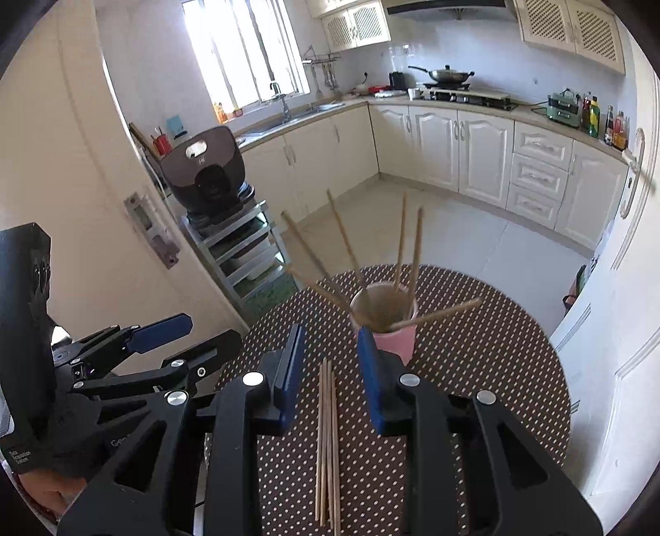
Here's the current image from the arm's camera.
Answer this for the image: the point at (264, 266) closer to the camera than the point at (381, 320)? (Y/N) N
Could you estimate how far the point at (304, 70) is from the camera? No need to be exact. 187 cm
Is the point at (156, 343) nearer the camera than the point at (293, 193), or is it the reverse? the point at (156, 343)
